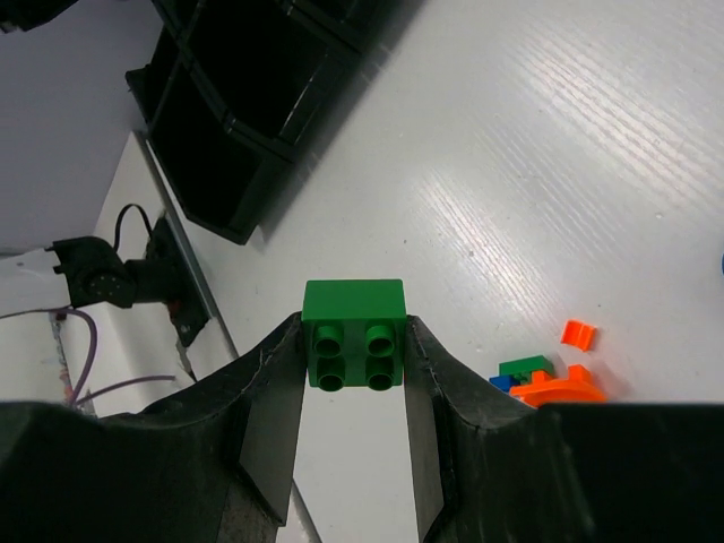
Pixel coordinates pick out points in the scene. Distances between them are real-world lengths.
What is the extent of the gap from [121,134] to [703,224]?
0.825 metres

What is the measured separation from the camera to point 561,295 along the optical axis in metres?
0.294

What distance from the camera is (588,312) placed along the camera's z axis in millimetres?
282

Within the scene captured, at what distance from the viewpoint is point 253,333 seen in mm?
530

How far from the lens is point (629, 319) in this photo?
0.267 meters

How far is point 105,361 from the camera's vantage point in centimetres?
88.2

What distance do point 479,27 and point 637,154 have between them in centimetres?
15.4

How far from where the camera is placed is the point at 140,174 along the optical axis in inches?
28.81

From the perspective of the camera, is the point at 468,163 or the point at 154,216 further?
the point at 154,216

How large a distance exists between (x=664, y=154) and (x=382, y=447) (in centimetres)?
31.1

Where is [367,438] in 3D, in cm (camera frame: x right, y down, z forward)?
(-0.3, 15.7, 40.9)

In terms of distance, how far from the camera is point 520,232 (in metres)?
0.312

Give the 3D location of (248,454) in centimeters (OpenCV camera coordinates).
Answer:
(-2.1, 3.2, 7.7)

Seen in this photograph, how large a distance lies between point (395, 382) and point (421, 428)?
2.48 inches

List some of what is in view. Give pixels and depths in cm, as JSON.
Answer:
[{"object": "tray", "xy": [261, 102], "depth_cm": 47.1}, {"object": "green lego", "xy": [353, 333], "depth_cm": 13.8}]

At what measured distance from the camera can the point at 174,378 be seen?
2.233 ft

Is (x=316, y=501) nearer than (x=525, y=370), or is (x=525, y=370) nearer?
(x=525, y=370)

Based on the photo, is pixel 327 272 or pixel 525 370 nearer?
pixel 525 370
